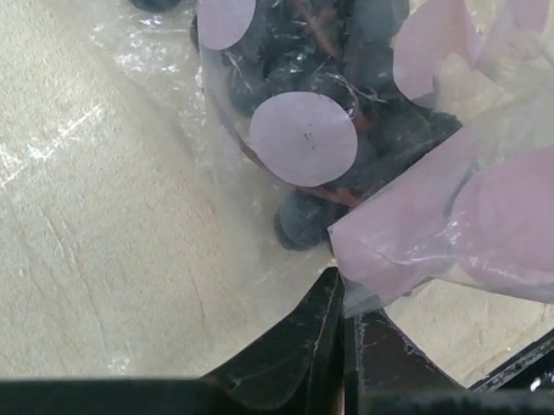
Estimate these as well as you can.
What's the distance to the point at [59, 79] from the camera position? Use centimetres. 17.2cm
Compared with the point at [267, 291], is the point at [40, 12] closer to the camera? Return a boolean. true
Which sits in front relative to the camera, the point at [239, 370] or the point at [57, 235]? the point at [239, 370]
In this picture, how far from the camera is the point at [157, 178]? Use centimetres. 18.1cm
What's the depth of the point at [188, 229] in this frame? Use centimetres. 18.6cm
